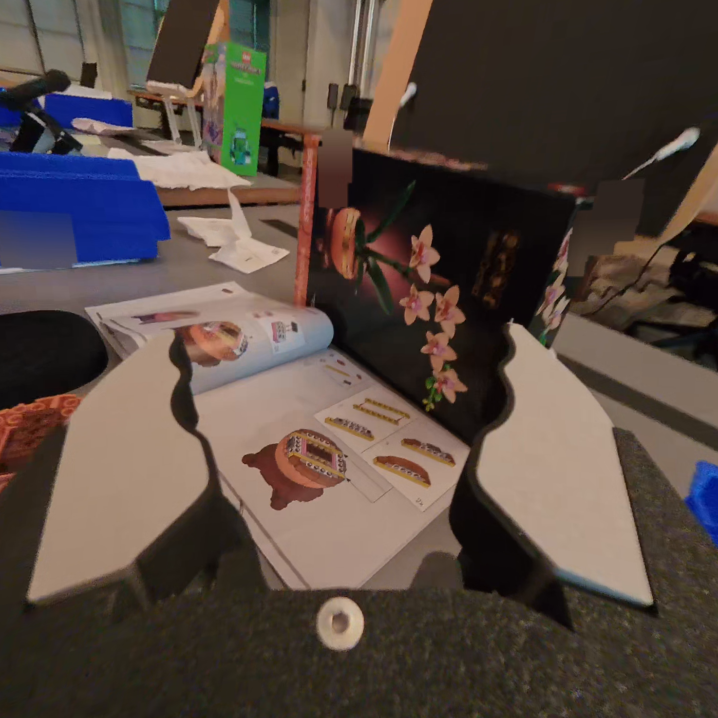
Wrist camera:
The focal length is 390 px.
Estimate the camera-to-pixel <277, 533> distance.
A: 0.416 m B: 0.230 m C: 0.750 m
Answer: B: 0.230 m
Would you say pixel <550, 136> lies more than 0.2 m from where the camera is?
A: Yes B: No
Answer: A: Yes
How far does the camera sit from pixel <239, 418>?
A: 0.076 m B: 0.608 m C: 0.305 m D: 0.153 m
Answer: C: 0.305 m
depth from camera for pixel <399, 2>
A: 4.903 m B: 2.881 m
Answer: A: 4.903 m
